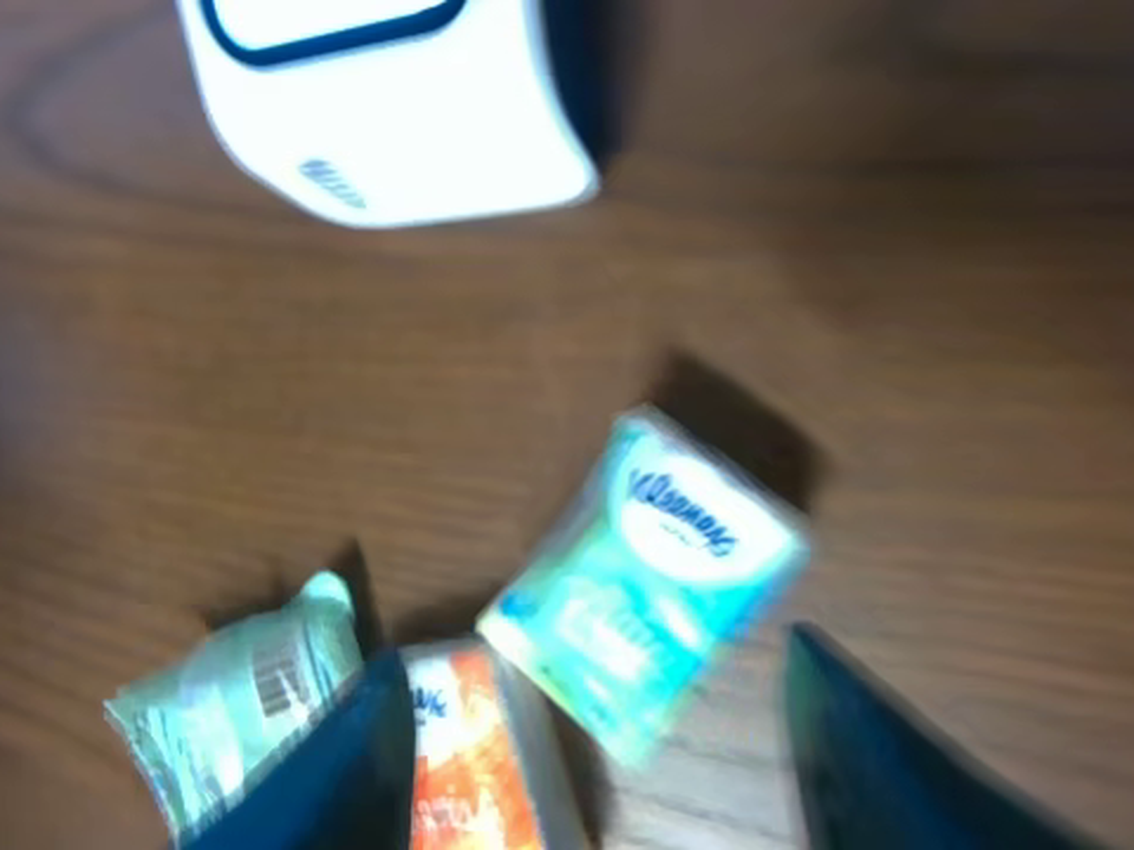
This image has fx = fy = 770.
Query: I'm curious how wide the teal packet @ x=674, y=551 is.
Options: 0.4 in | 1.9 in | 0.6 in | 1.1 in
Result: 1.9 in
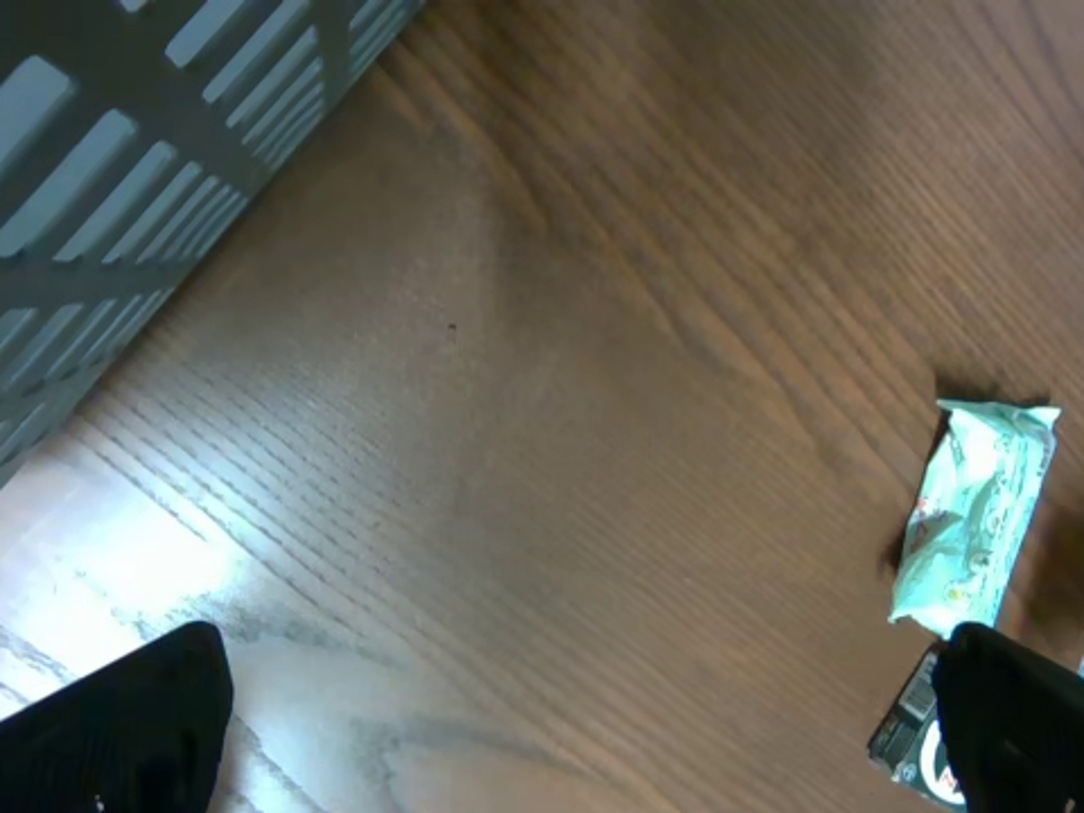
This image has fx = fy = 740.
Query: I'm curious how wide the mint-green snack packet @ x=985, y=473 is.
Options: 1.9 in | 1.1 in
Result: 1.9 in
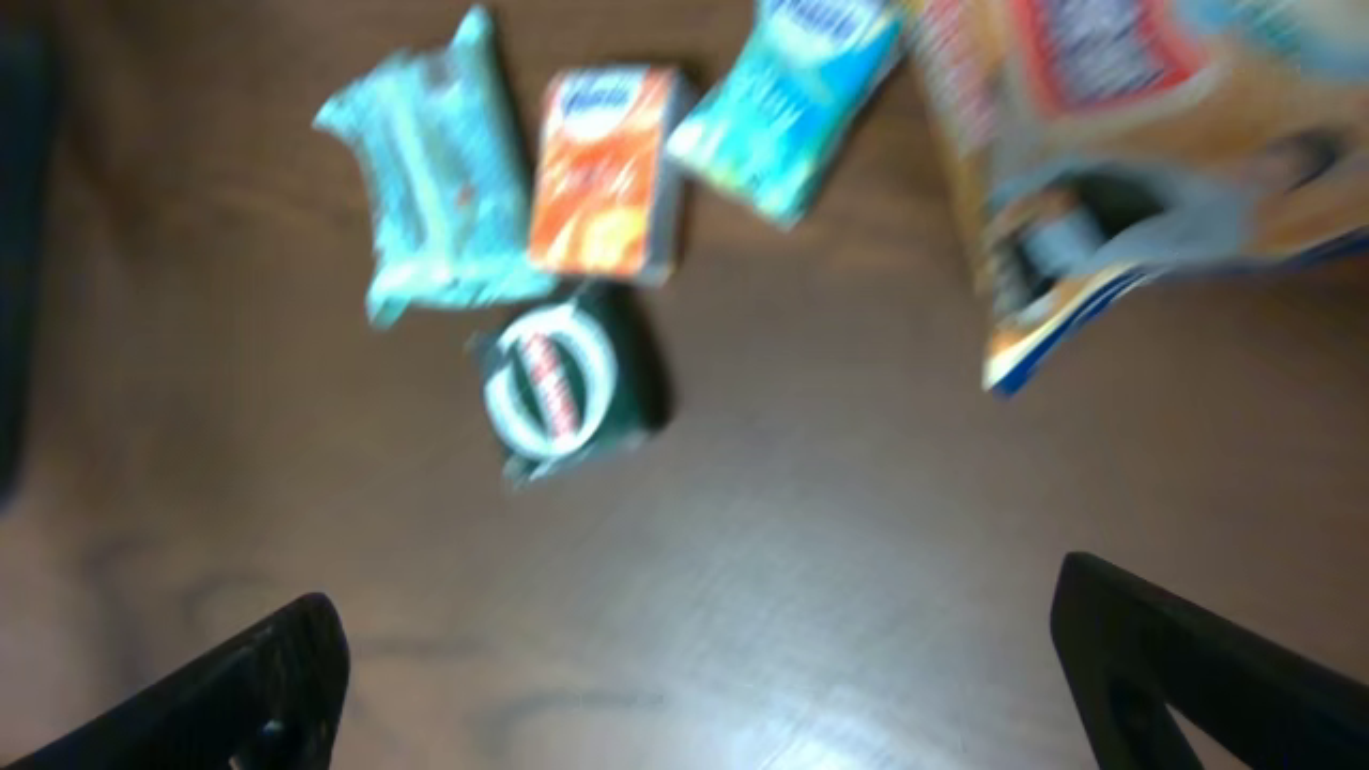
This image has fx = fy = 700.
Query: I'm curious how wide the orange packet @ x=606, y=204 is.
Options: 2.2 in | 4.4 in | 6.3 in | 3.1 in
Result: 2.2 in
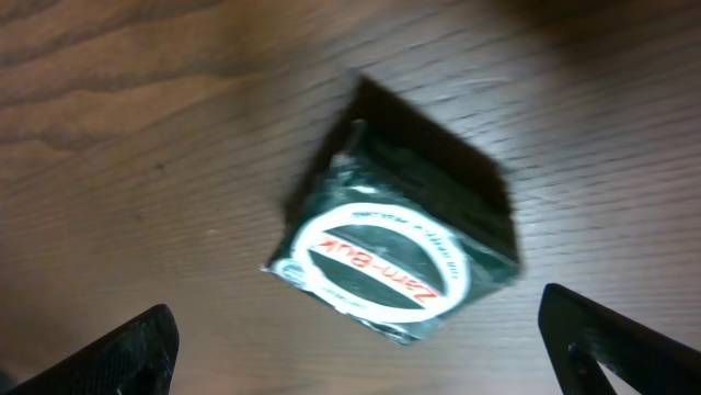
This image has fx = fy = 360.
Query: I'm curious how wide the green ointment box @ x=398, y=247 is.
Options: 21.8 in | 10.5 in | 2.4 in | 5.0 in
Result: 2.4 in
